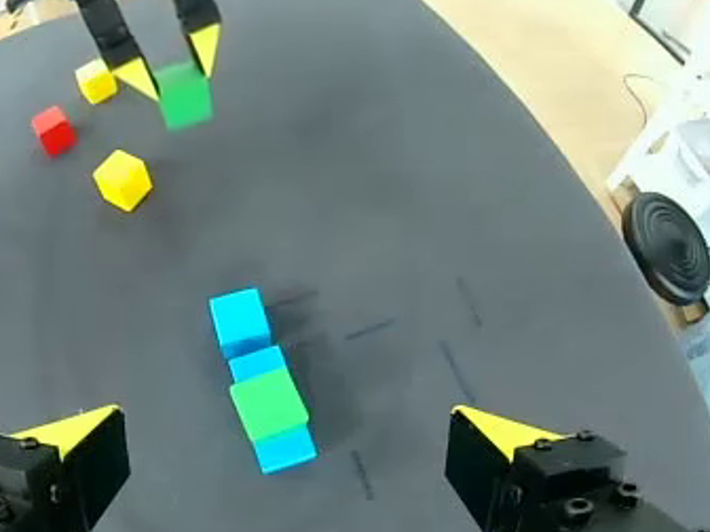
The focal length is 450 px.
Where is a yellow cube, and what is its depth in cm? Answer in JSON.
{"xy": [123, 176], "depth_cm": 30.9}
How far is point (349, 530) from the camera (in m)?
0.223
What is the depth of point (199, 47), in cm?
24.0
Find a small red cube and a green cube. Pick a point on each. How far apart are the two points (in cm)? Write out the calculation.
Small red cube: at (51, 125), depth: about 33.8 cm
Green cube: at (269, 404), depth: about 20.4 cm
Difference across the image: about 27.7 cm
Depth difference = 33.8 - 20.4 = 13.4 cm
Straight-line distance = sqrt(difference across the image^2 + depth difference^2) = sqrt(27.7^2 + 13.4^2) = 30.8 cm
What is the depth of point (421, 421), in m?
0.258
